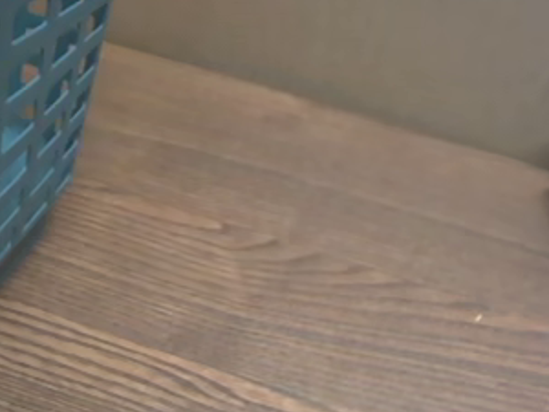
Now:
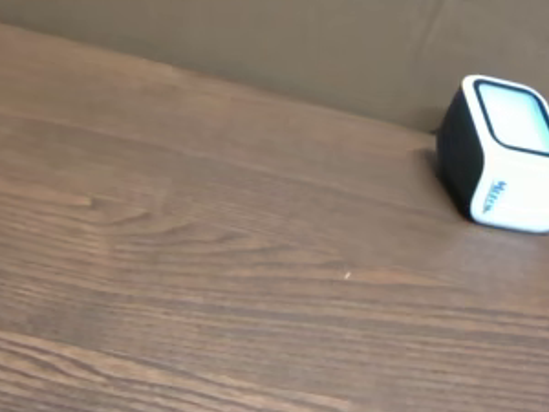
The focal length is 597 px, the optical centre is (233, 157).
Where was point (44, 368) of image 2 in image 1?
[186, 387]
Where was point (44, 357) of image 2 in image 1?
[185, 376]
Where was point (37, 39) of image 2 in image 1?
[165, 65]
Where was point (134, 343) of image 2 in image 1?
[268, 370]
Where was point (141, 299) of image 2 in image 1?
[273, 326]
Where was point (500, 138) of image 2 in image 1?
out of view
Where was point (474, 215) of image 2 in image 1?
out of view
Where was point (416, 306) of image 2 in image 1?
out of view
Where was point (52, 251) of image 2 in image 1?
[187, 272]
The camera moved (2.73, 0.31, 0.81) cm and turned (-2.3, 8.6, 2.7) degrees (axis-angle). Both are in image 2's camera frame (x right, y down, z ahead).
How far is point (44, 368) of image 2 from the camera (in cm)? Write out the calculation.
In image 1: (186, 387)
Lens distortion: small
Without the rotation = (186, 387) rotated by (2.3, -8.6, -2.7) degrees = (106, 369)
Parallax in x = 106 - 44 = 62 px
Pixels from centre = 106 - 233 = -127 px
Depth = (focal length · move right - pixels from centre · move ahead) / parallax = (597 · 2.73 - (-127) · 0.81) / 62 = (1629.81 - (-102.87)) / 62 = 1732.68 / 62 = 27.9 cm
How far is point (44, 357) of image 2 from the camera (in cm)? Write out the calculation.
In image 1: (185, 376)
Lens distortion: small
Without the rotation = (185, 376) rotated by (2.3, -8.6, -2.7) degrees = (104, 358)
Parallax in x = 104 - 44 = 60 px
Pixels from centre = 104 - 233 = -129 px
Depth = (focal length · move right - pixels from centre · move ahead) / parallax = (597 · 2.73 - (-129) · 0.81) / 60 = (1629.81 - (-104.49)) / 60 = 1734.3 / 60 = 28.9 cm
